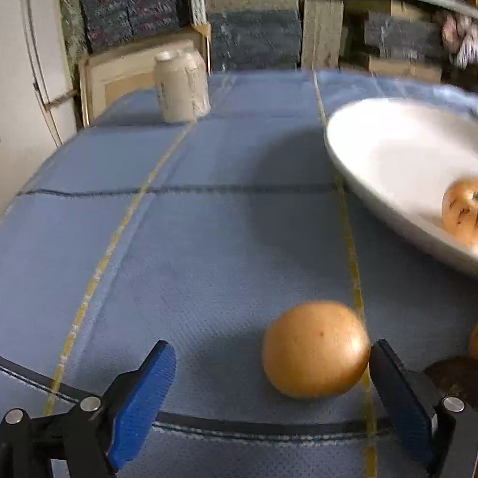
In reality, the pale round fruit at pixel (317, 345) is 0.042 m wide.
